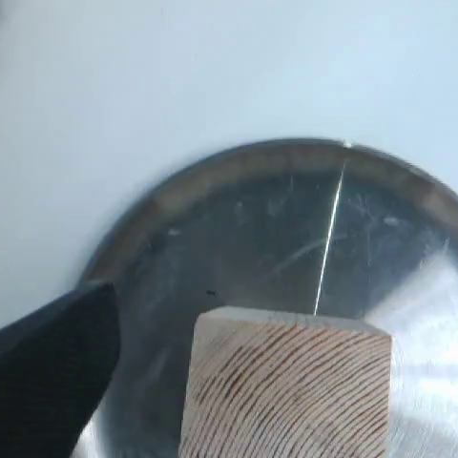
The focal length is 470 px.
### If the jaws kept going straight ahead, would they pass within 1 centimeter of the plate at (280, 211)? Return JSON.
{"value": false}

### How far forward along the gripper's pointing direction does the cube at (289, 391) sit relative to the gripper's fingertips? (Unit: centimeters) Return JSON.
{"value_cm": 5.0}

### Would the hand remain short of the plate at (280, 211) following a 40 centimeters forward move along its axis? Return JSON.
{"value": false}

